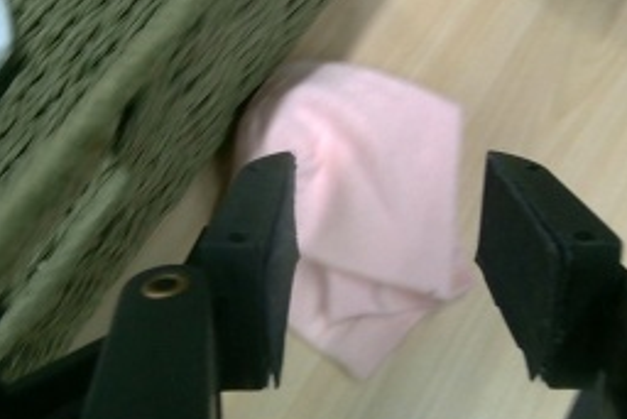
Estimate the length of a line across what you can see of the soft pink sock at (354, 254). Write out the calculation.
Real size: about 13.5 cm
Endpoints: (343, 64), (362, 375)
Apparent size = sqrt((362 - 343)^2 + (375 - 64)^2) = 312 px
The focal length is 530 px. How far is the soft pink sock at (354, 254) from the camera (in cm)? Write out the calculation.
Distance = focal length * real size / apparent size = 530 * 13.5 / 312 = 22.9 cm
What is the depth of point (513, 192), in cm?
8.9
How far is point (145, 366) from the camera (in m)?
0.056
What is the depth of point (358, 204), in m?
0.233
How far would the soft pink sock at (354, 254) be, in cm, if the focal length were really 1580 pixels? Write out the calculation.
Distance = focal length * real size / apparent size = 1580 * 13.5 / 312 = 68.4 cm
